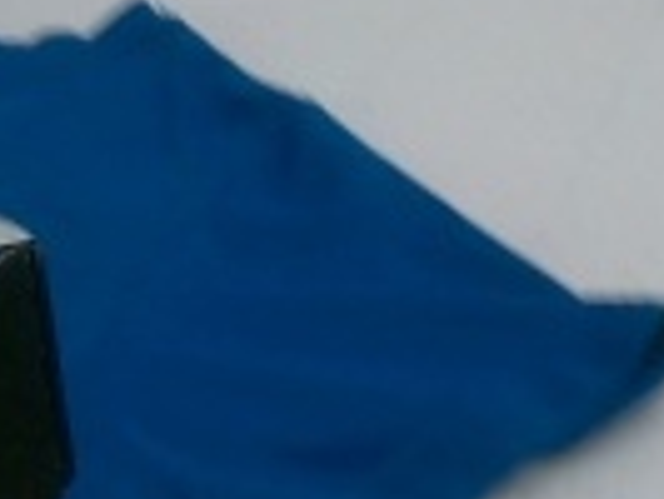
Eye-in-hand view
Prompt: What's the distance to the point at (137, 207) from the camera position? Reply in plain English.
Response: The camera sees the point at (137, 207) at a depth of 10.3 inches.

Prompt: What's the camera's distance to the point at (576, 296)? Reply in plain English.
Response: From the look of it, the point at (576, 296) is 8.5 inches from the camera.

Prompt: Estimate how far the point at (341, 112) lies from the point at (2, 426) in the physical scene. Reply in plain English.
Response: The vector from the point at (2, 426) to the point at (341, 112) has a length of 8.9 inches.

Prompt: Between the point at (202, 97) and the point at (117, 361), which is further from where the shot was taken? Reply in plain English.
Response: Checking the point at (117, 361) against the point at (202, 97), the farther from the camera turns out to be the point at (202, 97).

